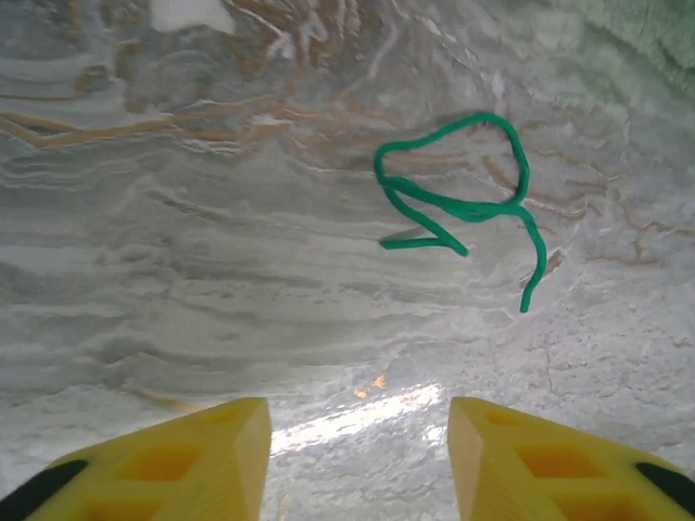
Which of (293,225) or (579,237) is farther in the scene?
(579,237)

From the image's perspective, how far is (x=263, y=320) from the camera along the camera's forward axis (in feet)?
0.422

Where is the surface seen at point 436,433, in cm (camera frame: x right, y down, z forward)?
(3.0, 6.2, 15.1)

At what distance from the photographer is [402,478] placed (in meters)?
0.148

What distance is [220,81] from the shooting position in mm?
121

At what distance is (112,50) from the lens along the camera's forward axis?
11.2cm

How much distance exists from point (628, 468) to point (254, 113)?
0.119 m

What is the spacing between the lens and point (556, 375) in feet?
0.555

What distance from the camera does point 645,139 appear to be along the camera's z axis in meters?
0.180

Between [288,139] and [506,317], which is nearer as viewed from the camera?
[288,139]

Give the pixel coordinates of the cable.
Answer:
(467, 214)

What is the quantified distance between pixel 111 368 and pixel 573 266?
16.6cm

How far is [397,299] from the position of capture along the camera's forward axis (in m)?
0.144

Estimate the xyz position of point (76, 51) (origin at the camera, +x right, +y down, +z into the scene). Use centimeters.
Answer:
(-7.1, -5.4, 10.9)

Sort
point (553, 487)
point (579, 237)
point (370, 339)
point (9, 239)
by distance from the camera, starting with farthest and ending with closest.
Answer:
point (579, 237), point (370, 339), point (9, 239), point (553, 487)

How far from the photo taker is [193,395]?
12.3 centimetres

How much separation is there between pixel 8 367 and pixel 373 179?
0.113 meters

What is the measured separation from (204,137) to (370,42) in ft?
0.201
